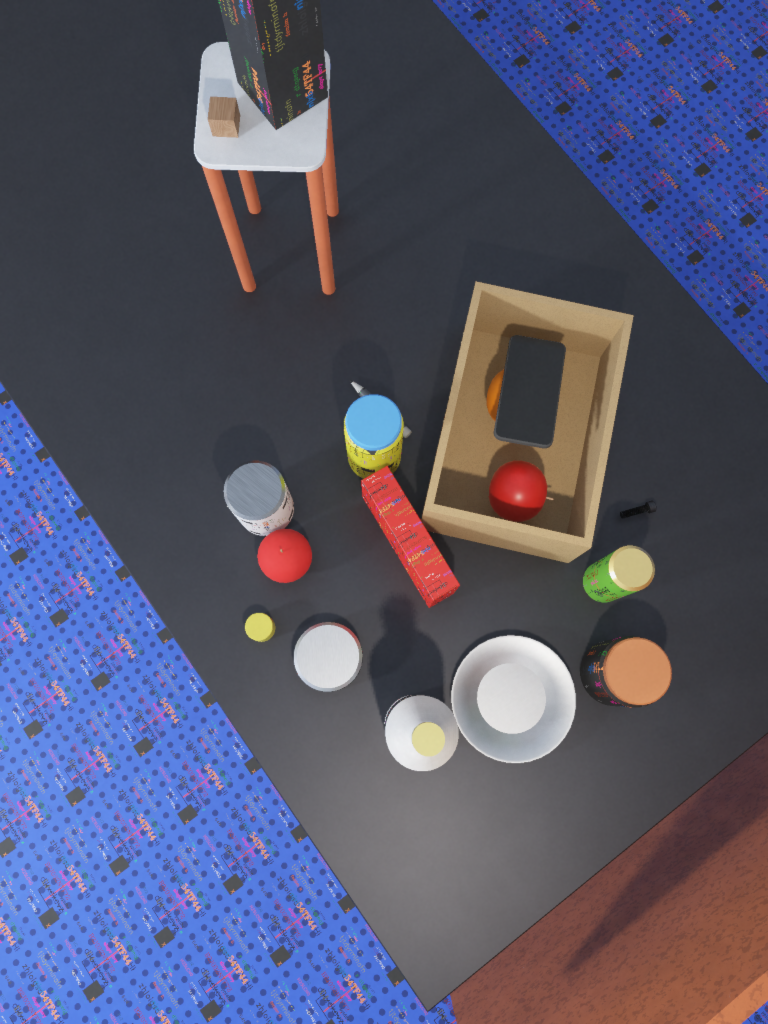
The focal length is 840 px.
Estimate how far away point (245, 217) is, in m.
1.198
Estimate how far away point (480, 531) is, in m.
1.032
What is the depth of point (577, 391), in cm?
114.3
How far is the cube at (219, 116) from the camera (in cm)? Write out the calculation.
Real span ≈ 3.2 cm
Edges: (208, 116), (239, 117)
Span in pixels = √((239 - 208)² + (117 - 116)²) = 31 px
Distance = focal length · real span / span in pixels = 840 · 3.2 / 31 = 86.7 cm
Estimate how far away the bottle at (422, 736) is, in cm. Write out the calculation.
Real span ≈ 7.4 cm
Edges: (422, 695), (422, 770)
Span in pixels = 770 - 695 = 75 px
Distance = focal length · real span / span in pixels = 840 · 7.4 / 75 = 82.9 cm
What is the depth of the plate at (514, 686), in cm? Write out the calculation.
Real span ≈ 15.3 cm
Edges: (514, 636), (514, 762)
Span in pixels = 762 - 636 = 126 px
Distance = focal length · real span / span in pixels = 840 · 15.3 / 126 = 102.0 cm
